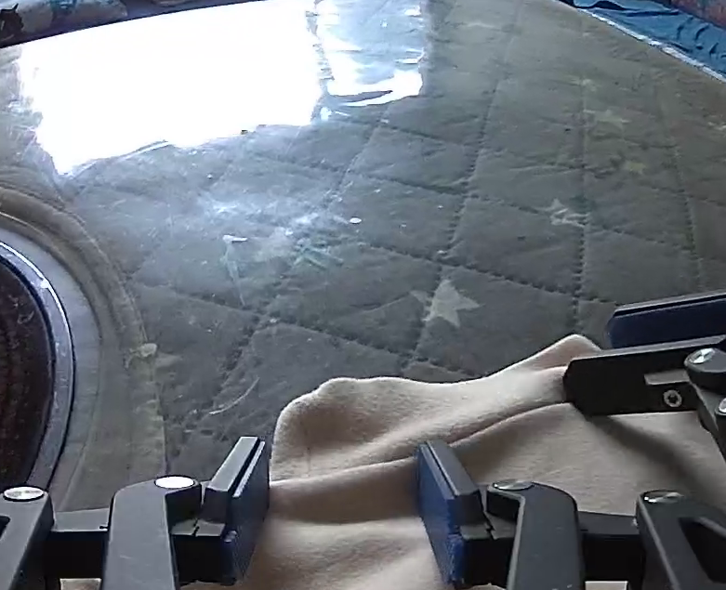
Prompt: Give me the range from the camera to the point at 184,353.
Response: 21.8 centimetres

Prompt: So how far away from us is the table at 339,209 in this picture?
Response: 28.9 centimetres

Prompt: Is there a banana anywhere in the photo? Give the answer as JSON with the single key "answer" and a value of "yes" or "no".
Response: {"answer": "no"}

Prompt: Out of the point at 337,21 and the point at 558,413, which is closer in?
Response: the point at 558,413

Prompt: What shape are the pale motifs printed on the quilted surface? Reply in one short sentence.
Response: The pale motifs are star-shaped.

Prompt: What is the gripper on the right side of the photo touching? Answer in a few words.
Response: A beige cloth

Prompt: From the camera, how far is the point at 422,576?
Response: 14.1 centimetres

